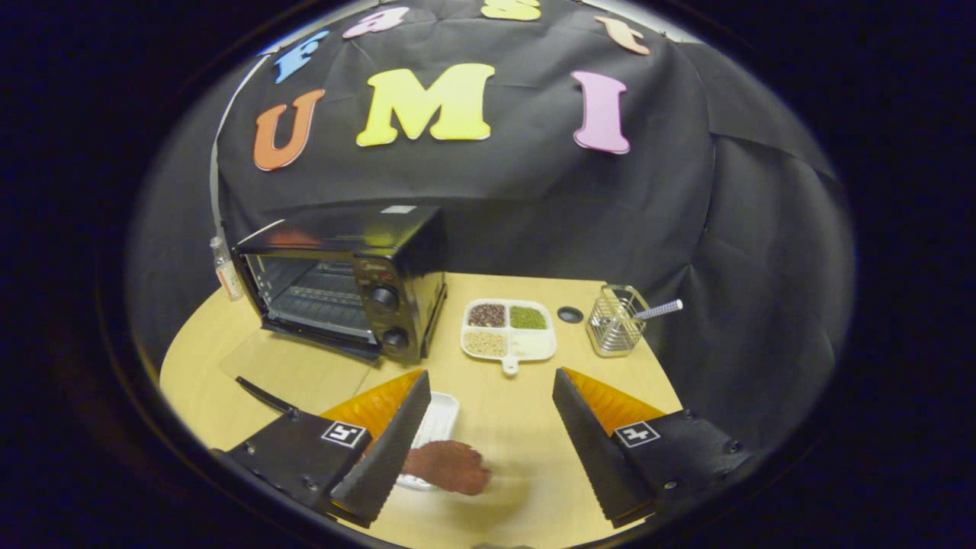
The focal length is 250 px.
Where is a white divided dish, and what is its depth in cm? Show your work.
Location: (508, 329)
Opposite edges: (460, 337), (556, 337)
Size in the image = 556 - 460 = 96 px
True size ≈ 16.1 cm
Depth = focal length · true size / size in the image = 250 · 16.1 / 96 = 41.9 cm
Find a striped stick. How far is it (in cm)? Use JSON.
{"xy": [659, 309], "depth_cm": 32.0}
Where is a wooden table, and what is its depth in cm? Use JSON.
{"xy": [519, 428], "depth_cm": 24.7}
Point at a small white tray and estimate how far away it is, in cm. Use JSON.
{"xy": [439, 418], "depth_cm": 24.4}
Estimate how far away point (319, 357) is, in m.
0.314
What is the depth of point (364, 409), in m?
0.087
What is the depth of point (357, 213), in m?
0.384
